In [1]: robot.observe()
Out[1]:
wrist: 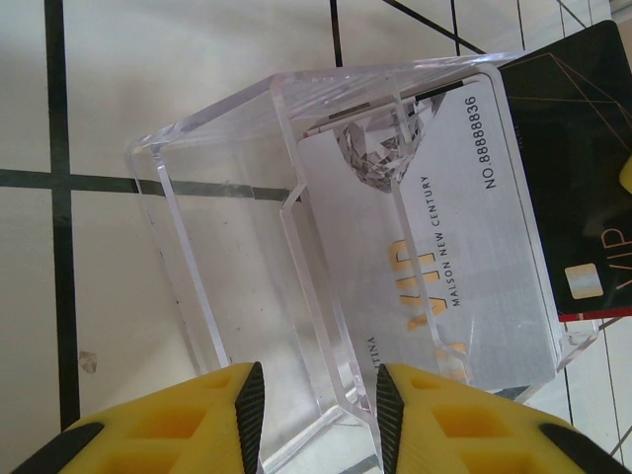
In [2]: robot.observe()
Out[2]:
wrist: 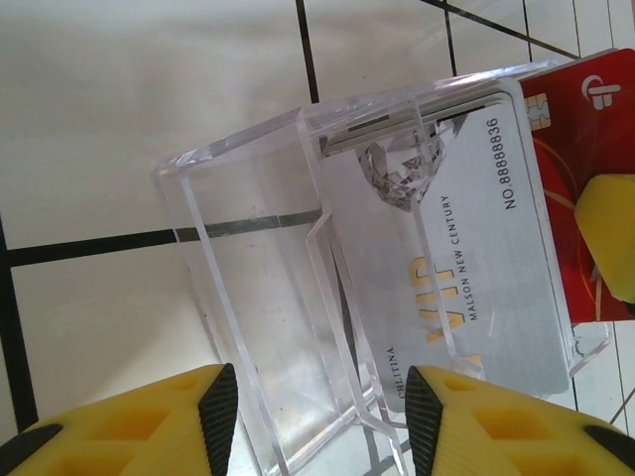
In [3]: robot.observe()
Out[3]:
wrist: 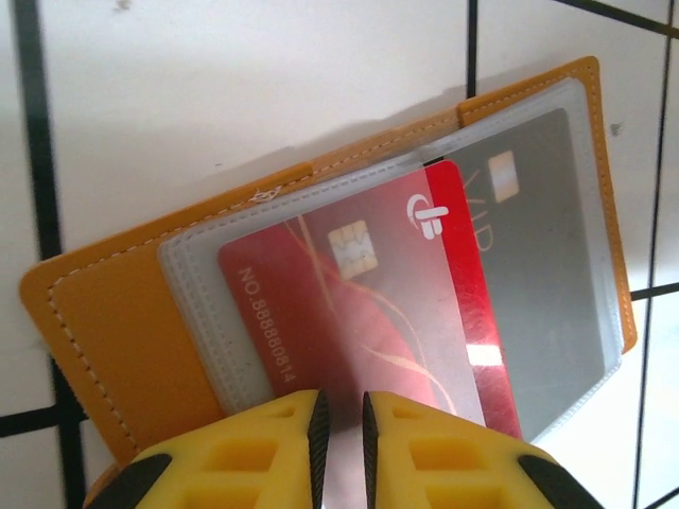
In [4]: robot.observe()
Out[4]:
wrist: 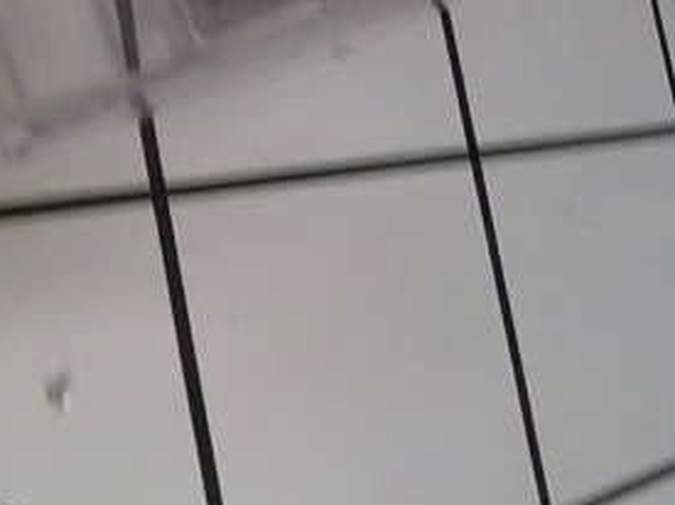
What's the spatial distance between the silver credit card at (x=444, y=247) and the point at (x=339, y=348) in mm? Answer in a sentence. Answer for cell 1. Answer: The 3D distance between the silver credit card at (x=444, y=247) and the point at (x=339, y=348) comes to 58 millimetres.
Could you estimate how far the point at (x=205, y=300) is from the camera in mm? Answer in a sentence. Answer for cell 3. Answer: The camera is separated from the point at (x=205, y=300) by 80 millimetres.
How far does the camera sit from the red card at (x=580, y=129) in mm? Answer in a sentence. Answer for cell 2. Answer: The distance from the camera to the red card at (x=580, y=129) comes out to 115 millimetres.
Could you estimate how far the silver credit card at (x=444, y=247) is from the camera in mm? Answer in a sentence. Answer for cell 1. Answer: The camera sees the silver credit card at (x=444, y=247) at a depth of 110 millimetres.
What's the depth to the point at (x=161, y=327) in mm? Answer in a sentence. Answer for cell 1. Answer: From the look of it, the point at (x=161, y=327) is 106 millimetres from the camera.
